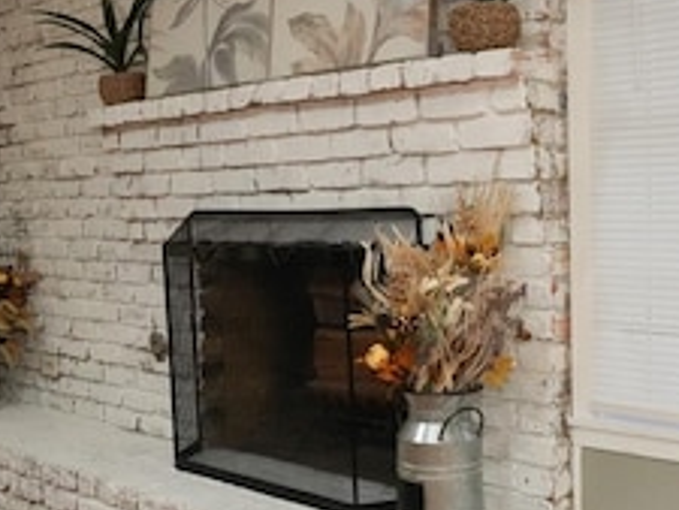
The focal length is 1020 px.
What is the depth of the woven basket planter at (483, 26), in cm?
243.9
